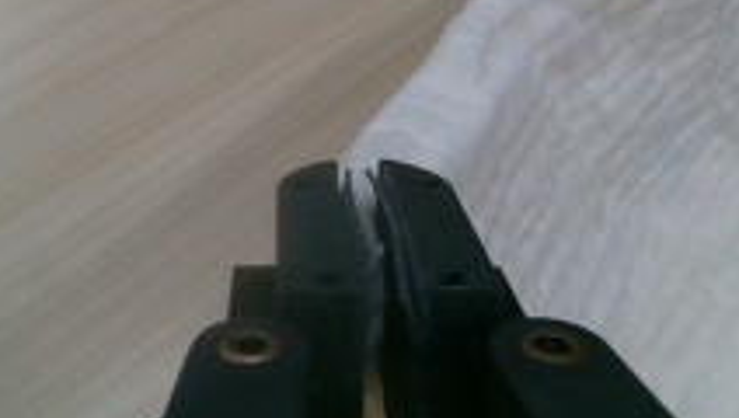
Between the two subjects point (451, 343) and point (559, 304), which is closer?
point (451, 343)

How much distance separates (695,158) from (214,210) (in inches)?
6.22

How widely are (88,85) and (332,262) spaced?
0.170 m

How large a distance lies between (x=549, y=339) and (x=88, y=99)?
18.4 cm

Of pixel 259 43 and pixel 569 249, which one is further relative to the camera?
pixel 259 43

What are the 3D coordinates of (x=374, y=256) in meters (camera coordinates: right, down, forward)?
(0.000, 0.006, 0.100)

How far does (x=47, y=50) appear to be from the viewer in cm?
22.9

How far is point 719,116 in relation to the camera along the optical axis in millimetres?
268

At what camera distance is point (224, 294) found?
19.4cm

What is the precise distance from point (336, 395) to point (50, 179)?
5.94 inches

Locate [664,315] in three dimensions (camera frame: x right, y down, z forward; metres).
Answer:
(0.081, 0.029, 0.222)

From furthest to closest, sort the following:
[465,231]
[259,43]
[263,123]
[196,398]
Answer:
[259,43]
[263,123]
[465,231]
[196,398]

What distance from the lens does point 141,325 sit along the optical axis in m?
0.183

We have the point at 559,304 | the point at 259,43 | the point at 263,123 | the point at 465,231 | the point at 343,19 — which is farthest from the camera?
the point at 343,19

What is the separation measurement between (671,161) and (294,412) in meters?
0.216

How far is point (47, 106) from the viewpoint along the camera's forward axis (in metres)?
0.216

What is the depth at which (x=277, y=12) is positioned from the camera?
269 millimetres

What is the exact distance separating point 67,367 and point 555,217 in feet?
0.433

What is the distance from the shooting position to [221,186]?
0.707 ft

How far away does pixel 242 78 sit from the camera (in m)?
0.244

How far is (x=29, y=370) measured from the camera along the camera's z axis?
169 millimetres

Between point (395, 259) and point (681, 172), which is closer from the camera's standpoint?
point (395, 259)

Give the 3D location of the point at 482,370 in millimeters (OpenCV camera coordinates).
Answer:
(11, 15, 75)
